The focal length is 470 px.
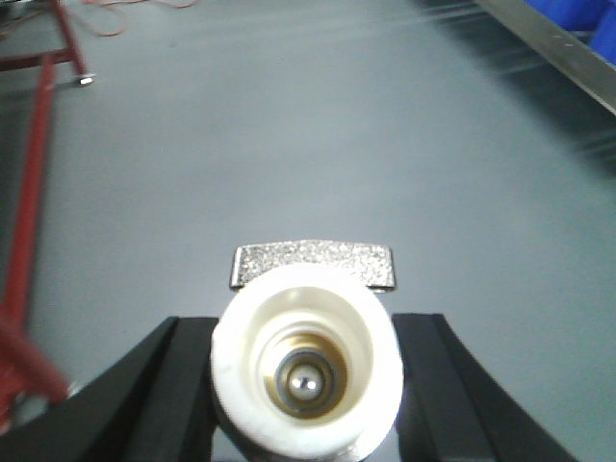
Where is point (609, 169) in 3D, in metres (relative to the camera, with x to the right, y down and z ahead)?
(1.049, -0.134, 1.606)

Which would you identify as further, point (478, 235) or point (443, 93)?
point (443, 93)

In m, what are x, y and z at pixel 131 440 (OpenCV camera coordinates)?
(-0.033, 0.046, 0.096)

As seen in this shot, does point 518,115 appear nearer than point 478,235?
No

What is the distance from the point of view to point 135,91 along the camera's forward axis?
198.4cm

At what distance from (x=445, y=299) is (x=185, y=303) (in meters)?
0.707

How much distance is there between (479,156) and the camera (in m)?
1.673

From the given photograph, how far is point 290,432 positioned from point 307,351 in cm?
2.1

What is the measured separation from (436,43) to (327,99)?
2.246ft

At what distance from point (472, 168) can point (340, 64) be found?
0.785m

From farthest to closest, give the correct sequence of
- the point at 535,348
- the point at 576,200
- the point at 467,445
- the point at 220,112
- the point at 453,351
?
the point at 220,112 → the point at 576,200 → the point at 535,348 → the point at 453,351 → the point at 467,445

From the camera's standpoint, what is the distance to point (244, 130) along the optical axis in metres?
1.794

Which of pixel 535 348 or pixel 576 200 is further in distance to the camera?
pixel 576 200

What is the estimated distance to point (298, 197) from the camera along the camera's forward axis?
1549 millimetres

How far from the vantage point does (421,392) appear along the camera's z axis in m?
0.103

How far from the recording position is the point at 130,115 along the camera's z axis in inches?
73.78

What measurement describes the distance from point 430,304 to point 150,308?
759 mm

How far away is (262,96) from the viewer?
6.335ft

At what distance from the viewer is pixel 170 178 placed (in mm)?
1639

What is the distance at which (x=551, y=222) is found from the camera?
4.791 feet

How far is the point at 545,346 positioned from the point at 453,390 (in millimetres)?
1286

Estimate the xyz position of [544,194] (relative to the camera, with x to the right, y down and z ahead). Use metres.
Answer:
(0.797, -0.048, 1.542)

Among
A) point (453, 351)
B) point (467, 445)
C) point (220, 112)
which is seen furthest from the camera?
point (220, 112)
